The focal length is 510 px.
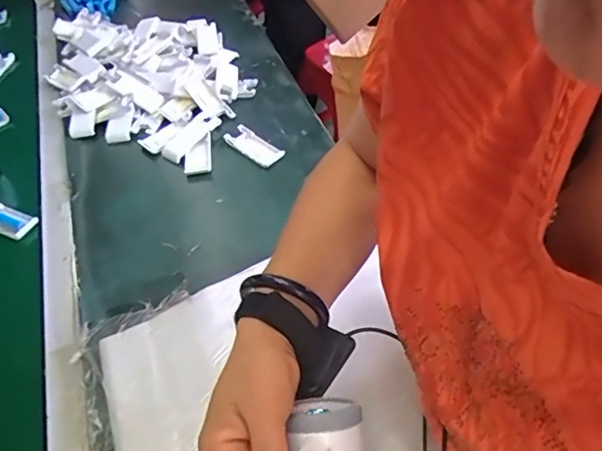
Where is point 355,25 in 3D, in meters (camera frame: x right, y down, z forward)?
(0.116, -0.423, 1.094)

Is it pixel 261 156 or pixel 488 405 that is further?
pixel 261 156

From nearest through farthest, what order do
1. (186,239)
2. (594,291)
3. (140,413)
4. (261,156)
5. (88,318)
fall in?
1. (594,291)
2. (140,413)
3. (88,318)
4. (186,239)
5. (261,156)

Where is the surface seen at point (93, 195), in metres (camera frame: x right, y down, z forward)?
(-0.308, -0.043, 0.770)

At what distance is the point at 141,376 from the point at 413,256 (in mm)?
377

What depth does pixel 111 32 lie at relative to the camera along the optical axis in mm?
1037

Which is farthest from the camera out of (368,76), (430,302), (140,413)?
(140,413)

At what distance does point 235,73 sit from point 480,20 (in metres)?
0.763

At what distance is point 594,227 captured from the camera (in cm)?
21.4

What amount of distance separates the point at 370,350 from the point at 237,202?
31.1cm

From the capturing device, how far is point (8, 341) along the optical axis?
3.445ft

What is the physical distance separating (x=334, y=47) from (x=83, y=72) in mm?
578

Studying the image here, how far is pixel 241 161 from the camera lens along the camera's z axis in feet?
2.614

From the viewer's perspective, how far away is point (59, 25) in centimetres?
105.7

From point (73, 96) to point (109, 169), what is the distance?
7.26 inches

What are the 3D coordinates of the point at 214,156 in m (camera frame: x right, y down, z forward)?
(-0.135, -0.109, 0.810)

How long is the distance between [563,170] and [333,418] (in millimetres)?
204

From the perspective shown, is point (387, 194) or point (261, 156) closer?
point (387, 194)

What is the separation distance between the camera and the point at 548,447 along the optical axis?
0.237m

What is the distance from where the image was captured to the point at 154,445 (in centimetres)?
50.5

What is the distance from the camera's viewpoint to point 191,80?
90.6 cm

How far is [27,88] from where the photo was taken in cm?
111.6

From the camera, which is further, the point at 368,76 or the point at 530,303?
the point at 368,76
